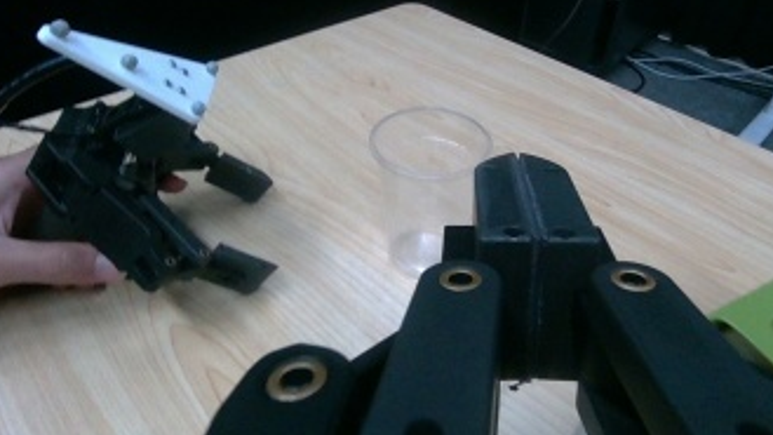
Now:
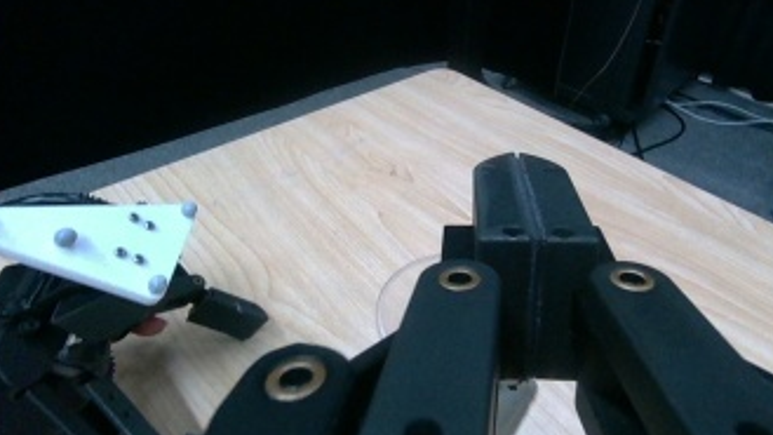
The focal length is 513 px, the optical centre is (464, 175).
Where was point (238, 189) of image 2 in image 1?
[232, 96]
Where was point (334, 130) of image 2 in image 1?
[316, 51]
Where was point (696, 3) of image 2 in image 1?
out of view
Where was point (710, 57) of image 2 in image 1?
[669, 14]
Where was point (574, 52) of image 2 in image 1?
[538, 8]
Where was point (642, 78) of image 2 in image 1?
[603, 33]
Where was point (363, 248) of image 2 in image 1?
[349, 139]
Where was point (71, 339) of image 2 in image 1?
[128, 158]
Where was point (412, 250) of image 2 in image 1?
[393, 141]
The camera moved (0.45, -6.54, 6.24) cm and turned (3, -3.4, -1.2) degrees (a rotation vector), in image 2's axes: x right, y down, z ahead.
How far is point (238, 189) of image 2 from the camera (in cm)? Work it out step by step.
Same point in image 1: (232, 96)
Lens distortion: small
With the camera's turn undone = (232, 96) rotated by (-3, 3.4, 1.2) degrees = (271, 121)
Parallax in y = 121 - 189 = -68 px
Pixels from centre = 121 - 175 = -54 px
Depth = (focal length * move down - pixels from centre * move ahead) / parallax = (513 * (-6.54) - (-54) * 6.24) / (-68) = (-3355.02 - (-336.96)) / (-68) = -3018.06 / (-68) = 44.4 cm
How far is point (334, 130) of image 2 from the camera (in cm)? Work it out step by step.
Same point in image 1: (316, 51)
Lens distortion: small
With the camera's turn undone = (316, 51) rotated by (-3, 3.4, 1.2) degrees = (352, 78)
Parallax in y = 78 - 130 = -52 px
Pixels from centre = 78 - 175 = -97 px
Depth = (focal length * move down - pixels from centre * move ahead) / parallax = (513 * (-6.54) - (-97) * 6.24) / (-52) = (-3355.02 - (-605.28)) / (-52) = -2749.74 / (-52) = 52.9 cm
